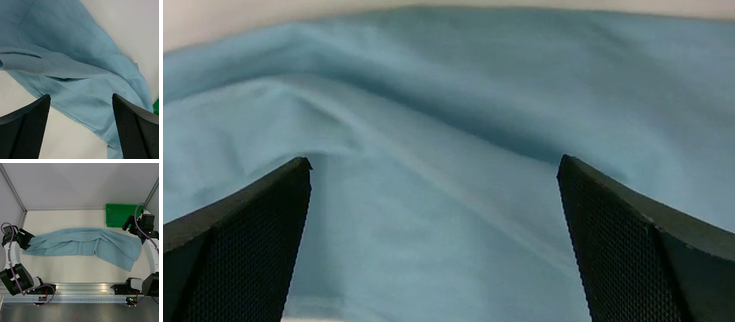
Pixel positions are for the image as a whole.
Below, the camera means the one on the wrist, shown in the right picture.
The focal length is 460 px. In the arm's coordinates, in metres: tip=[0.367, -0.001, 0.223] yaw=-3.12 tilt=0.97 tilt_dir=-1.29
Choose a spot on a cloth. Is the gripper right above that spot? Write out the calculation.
Cloth: pixel (475, 129)
Spot straight below the gripper: (530, 149)
Error right in the image ≈ -0.043 m
Error up in the image ≈ 0.015 m
Image right, in the arm's axes = (cos(yaw), sin(yaw)) = (cos(-3.12), sin(-3.12)) = (-1.000, -0.022)
Image up, in the arm's axes = (-sin(yaw), cos(yaw)) = (0.022, -1.000)
Move = error right × image right + error up × image up = -0.043 × (-1.000, -0.022) + 0.015 × (0.022, -1.000) = (0.043, -0.014) m
Target = tip + move = (0.367, -0.001) + (0.043, -0.014) = (0.410, -0.015) m
Length of the move = √(0.043² + (-0.014)²) = 0.045 m
Lined up (within 0.02 m)? 0.045 ≥ 0.02, so no
